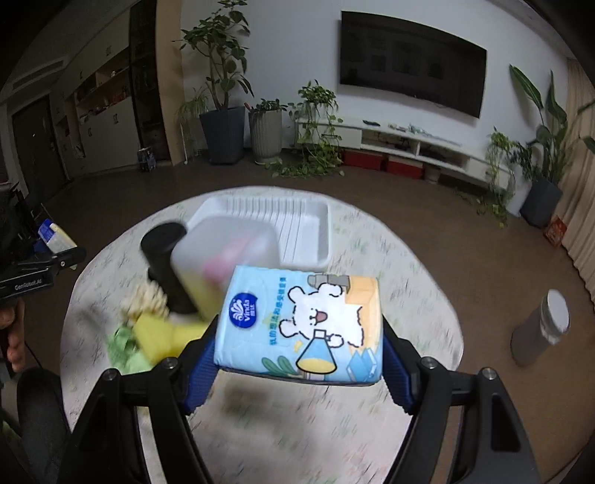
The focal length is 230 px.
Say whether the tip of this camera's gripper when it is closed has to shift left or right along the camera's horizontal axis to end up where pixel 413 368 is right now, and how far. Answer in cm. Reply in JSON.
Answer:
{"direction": "right", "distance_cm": 4.1}

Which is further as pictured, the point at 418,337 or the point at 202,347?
the point at 418,337

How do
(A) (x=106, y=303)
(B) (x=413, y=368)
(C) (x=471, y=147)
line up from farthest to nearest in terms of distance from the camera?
1. (C) (x=471, y=147)
2. (A) (x=106, y=303)
3. (B) (x=413, y=368)

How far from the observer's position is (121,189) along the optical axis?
5.924 ft

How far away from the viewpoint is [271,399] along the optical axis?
8.60 inches

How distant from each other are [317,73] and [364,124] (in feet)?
2.09

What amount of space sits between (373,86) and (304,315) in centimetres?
207.7

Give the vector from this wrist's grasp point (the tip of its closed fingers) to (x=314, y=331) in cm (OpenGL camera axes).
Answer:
(0.6, 0.7, 3.9)

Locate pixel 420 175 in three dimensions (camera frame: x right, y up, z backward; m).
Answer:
(1.073, 0.734, -1.712)

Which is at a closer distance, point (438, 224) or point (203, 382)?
point (203, 382)

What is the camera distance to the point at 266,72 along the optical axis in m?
1.50

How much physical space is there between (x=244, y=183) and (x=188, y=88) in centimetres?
147.1

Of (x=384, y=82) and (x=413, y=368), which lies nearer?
(x=413, y=368)

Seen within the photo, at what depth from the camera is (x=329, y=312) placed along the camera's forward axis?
95 mm

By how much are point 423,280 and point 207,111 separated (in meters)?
2.26

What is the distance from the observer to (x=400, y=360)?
0.244 feet

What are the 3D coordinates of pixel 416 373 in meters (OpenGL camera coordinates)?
(0.042, -0.041, -0.066)

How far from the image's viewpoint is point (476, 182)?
5.521ft

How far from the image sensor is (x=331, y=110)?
152.3 centimetres

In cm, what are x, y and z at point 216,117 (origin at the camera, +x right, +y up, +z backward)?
(-69.0, 118.5, -156.6)

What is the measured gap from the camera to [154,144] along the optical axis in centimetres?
196.1

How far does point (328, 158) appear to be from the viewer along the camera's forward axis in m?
1.66

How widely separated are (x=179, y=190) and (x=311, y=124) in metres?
1.17

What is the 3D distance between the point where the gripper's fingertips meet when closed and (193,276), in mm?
135

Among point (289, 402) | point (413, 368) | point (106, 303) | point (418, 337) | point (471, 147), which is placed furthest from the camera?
point (471, 147)

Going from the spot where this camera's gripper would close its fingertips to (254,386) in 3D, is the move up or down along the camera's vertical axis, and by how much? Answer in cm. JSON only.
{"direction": "down", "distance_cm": 10.9}
